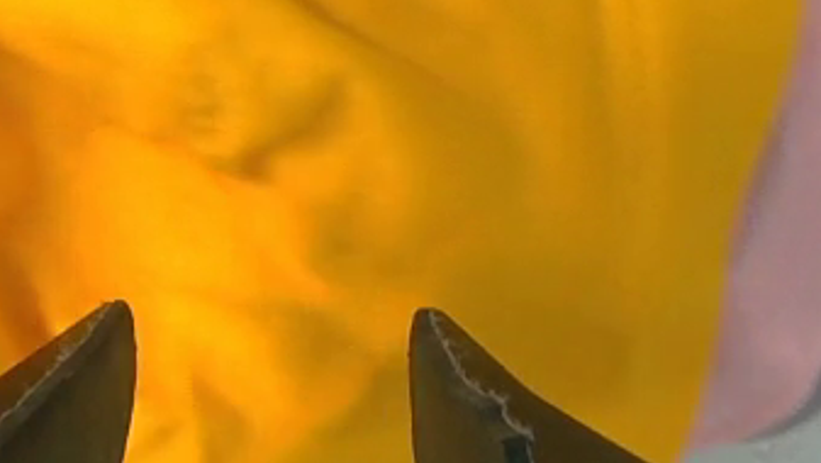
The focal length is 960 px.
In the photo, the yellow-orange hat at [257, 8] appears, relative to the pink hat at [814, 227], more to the left.
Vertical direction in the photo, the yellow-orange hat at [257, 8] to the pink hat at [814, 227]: down.
